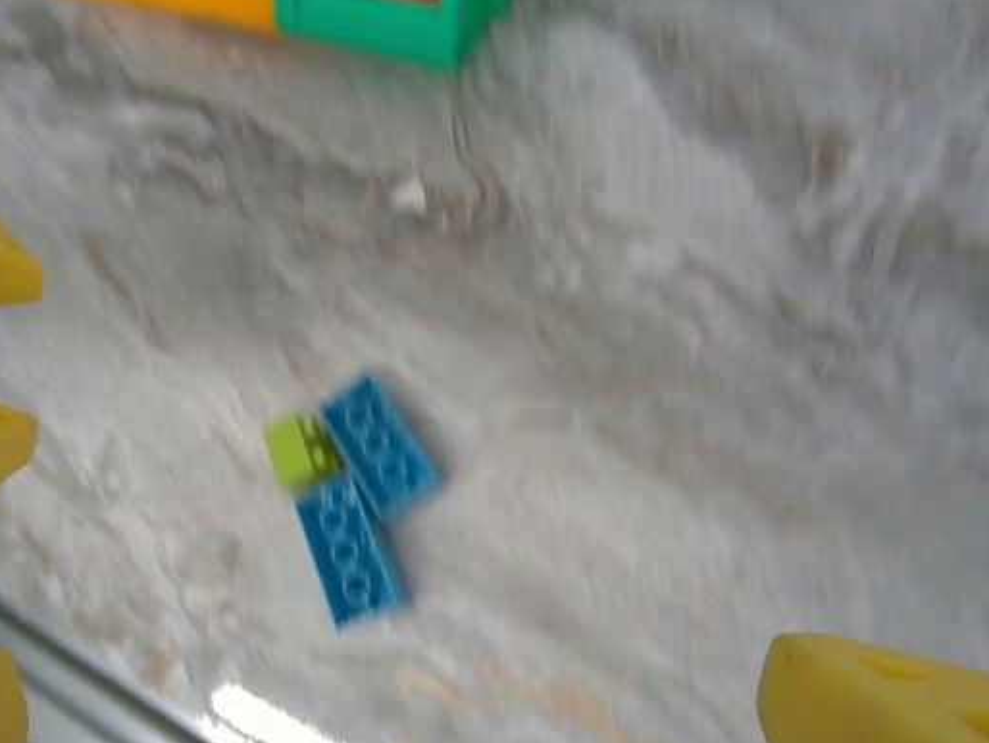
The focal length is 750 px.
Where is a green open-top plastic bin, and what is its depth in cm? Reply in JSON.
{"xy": [324, 6], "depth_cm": 41.7}
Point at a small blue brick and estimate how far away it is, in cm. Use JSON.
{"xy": [356, 566], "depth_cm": 33.9}
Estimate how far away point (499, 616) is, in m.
0.33
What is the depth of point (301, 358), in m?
0.40
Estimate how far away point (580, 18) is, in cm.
40.5
